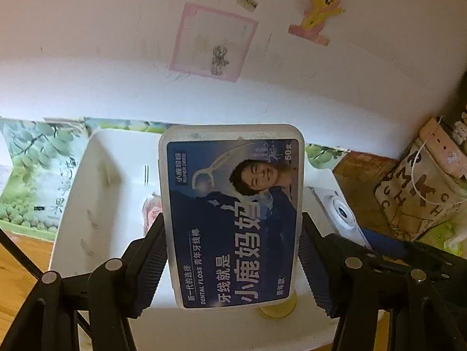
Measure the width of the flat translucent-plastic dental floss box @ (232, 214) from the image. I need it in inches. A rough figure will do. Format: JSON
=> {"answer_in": 2}
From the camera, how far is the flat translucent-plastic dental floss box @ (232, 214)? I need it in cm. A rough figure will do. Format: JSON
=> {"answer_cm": 9}
